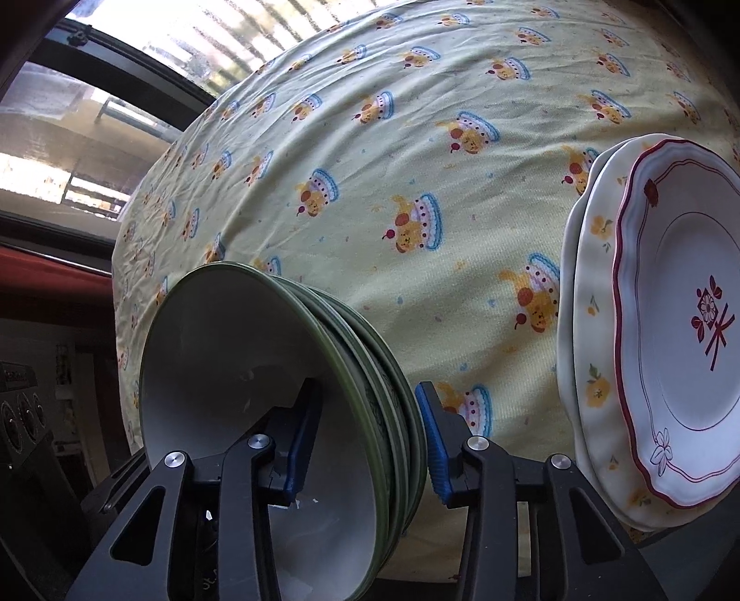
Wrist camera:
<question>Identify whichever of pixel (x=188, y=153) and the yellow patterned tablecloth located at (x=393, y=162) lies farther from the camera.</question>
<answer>pixel (x=188, y=153)</answer>
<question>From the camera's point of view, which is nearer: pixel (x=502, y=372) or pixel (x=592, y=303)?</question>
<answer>pixel (x=592, y=303)</answer>
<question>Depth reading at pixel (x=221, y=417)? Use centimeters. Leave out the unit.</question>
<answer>12.7</answer>
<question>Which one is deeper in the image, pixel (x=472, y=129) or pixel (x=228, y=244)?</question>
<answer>pixel (x=228, y=244)</answer>
